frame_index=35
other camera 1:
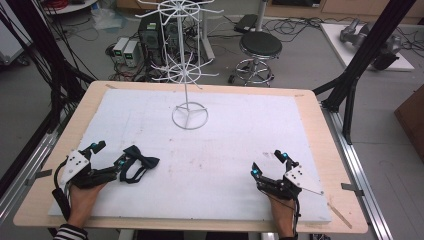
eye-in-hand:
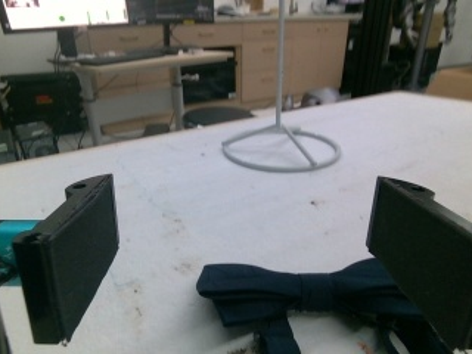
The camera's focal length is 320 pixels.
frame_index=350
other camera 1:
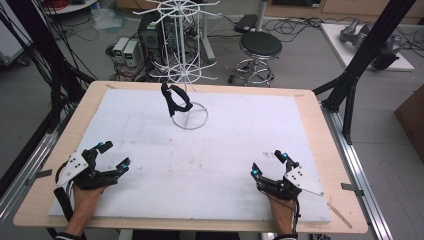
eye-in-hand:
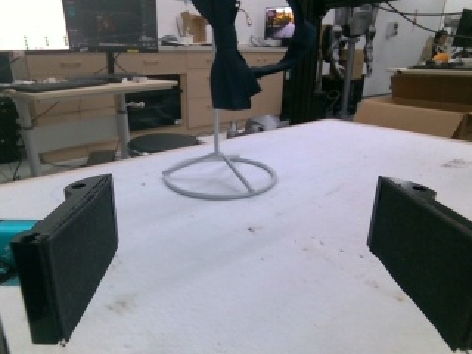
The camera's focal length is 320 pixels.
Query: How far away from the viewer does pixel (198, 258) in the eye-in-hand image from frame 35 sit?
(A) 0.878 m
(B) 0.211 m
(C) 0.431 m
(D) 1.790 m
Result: B
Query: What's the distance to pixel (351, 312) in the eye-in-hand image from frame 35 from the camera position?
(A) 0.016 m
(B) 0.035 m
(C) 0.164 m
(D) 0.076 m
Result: C
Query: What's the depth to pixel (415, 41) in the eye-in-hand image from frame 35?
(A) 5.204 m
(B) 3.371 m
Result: B
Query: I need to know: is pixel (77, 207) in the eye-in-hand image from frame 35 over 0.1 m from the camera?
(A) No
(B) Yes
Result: A
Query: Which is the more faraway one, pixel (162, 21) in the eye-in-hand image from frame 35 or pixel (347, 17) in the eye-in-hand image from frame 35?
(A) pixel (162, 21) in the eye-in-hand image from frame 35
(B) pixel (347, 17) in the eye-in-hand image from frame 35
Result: B
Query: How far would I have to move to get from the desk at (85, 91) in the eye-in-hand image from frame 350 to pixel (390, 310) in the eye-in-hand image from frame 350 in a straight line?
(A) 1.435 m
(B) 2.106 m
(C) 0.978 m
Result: A
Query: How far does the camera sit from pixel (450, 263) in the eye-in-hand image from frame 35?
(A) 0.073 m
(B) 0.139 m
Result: A
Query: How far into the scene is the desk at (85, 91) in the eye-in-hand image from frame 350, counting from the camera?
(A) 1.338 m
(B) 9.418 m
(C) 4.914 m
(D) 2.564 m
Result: A
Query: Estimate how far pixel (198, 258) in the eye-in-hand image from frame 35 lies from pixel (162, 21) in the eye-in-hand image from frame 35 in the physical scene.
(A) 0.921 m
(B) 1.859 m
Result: B
